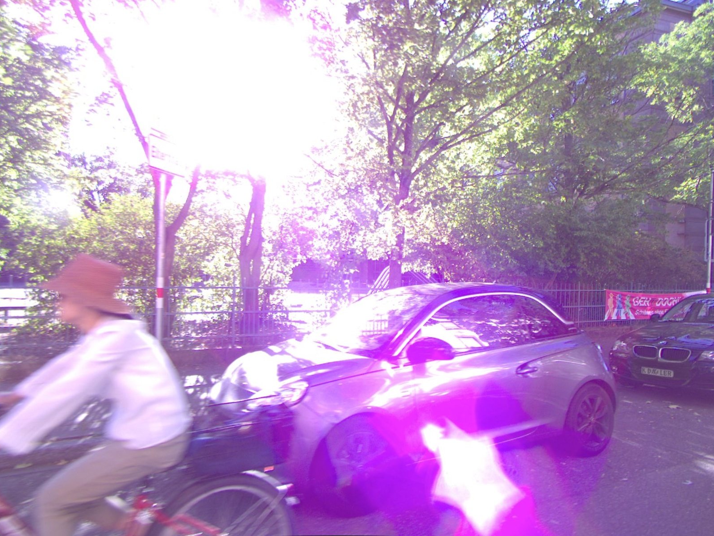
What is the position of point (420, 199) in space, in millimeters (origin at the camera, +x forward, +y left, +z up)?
(8572, -1218, 1277)

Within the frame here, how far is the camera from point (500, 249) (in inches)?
374

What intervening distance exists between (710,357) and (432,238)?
17.2ft

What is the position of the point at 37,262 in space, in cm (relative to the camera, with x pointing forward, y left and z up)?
(806, 602, 10)

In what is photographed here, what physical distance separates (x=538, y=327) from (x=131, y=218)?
7327mm

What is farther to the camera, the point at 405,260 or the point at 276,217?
the point at 405,260

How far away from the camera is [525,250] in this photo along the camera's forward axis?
33.5 ft

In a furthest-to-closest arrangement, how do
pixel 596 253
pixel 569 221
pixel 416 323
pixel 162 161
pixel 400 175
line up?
pixel 596 253, pixel 569 221, pixel 400 175, pixel 162 161, pixel 416 323

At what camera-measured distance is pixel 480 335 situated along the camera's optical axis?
3.86 meters

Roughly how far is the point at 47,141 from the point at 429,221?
12771mm

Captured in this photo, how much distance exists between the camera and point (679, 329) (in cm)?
599

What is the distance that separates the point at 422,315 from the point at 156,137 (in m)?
3.17

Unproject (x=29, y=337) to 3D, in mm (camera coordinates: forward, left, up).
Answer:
(6724, 5166, -1049)

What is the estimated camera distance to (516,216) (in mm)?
9935

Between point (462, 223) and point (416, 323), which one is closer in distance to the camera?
point (416, 323)

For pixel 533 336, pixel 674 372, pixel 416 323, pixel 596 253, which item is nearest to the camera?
pixel 416 323

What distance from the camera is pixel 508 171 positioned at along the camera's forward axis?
37.3ft

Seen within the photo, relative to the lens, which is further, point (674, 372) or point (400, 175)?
point (400, 175)

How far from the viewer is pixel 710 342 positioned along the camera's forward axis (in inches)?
226

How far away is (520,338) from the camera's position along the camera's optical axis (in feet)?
12.0

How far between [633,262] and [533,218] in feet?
15.9

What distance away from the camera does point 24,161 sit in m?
15.9

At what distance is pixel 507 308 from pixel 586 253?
27.2ft
